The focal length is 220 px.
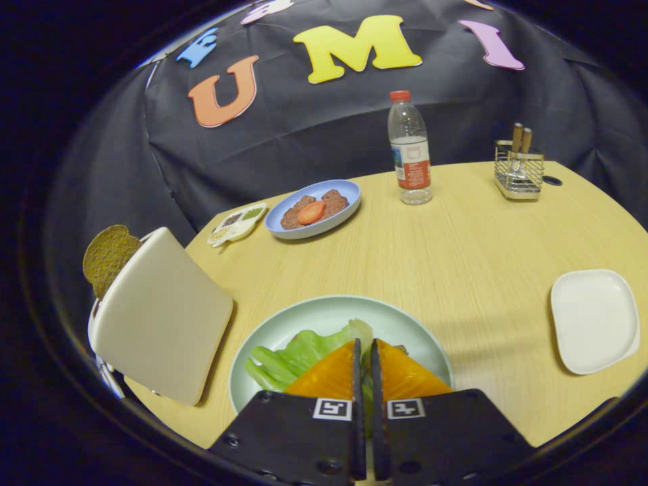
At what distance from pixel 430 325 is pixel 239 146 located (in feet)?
2.64

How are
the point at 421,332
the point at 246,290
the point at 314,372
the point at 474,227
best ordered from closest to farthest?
the point at 314,372 → the point at 421,332 → the point at 474,227 → the point at 246,290

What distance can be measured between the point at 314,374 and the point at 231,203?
2.820 feet

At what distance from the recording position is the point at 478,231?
0.25 m

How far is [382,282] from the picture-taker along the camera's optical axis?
0.25 m

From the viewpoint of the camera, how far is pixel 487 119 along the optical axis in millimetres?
417

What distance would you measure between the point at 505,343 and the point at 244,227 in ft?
1.79

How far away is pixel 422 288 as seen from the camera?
0.22 meters

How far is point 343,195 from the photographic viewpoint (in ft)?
1.52

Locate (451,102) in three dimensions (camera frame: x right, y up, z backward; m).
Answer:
(0.343, 0.493, -0.428)

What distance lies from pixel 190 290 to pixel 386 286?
0.24 meters

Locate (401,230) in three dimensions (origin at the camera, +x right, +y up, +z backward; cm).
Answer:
(11.8, 2.3, -32.1)

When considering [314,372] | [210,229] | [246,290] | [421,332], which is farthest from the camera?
[210,229]

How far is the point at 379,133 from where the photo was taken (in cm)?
56.8

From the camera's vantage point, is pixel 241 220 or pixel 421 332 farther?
pixel 241 220

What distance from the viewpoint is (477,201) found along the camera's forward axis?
310 mm

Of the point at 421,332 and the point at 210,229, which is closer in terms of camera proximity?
the point at 421,332

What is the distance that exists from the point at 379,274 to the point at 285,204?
1.066ft

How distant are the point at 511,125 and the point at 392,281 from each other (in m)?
0.72

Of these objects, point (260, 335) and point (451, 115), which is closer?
point (260, 335)

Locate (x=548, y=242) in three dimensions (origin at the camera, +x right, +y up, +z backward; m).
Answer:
(0.297, 0.003, -0.173)

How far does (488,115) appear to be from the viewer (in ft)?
1.33

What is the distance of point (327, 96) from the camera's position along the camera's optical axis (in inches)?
20.57
